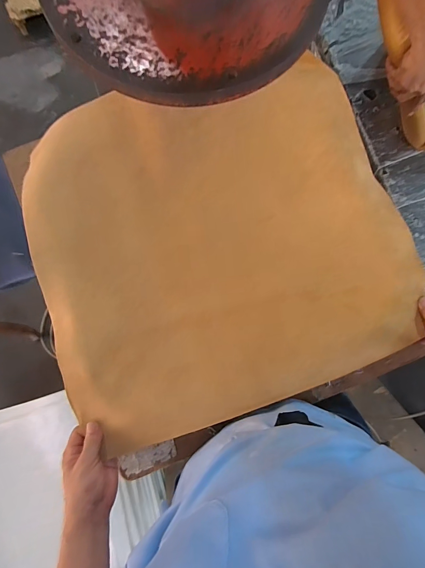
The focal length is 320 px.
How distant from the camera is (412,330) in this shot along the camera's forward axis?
52.7 centimetres

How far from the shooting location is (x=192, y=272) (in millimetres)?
547

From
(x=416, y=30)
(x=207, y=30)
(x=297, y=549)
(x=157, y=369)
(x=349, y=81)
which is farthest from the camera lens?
(x=349, y=81)

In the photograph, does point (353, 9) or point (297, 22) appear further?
point (353, 9)

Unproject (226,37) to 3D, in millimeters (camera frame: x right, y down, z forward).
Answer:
(7, -114, 168)

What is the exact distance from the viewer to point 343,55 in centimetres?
101.9

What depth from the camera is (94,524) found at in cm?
43.1

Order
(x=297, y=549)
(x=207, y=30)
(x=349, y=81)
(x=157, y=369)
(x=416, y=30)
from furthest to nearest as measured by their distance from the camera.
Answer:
(x=349, y=81) → (x=416, y=30) → (x=157, y=369) → (x=297, y=549) → (x=207, y=30)

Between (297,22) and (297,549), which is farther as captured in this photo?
(297,549)

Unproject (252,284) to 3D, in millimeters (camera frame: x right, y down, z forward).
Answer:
(68, 6, 545)

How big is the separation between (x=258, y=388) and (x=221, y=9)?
45.4cm

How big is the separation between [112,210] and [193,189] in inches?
5.51

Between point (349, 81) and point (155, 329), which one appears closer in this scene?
point (155, 329)

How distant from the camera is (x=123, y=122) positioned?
0.61 metres

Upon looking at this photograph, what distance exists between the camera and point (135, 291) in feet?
1.77

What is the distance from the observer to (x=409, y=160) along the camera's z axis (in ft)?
3.15

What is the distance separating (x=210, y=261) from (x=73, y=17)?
397mm

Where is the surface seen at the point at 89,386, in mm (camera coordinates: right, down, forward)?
(-195, 166, 510)

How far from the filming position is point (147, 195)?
0.58 m

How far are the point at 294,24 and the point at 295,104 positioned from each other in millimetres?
457

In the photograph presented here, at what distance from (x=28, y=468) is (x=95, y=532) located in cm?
72.3

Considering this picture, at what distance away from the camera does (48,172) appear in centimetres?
58.5

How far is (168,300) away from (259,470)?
30.8 centimetres
